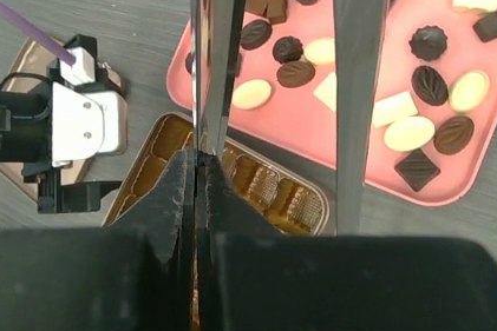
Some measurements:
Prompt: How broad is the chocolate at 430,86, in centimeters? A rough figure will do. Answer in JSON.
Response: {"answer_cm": 2}

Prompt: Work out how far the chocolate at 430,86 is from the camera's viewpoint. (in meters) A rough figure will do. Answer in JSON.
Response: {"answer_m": 0.38}

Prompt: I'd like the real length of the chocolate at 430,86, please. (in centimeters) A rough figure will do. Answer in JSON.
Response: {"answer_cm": 3}

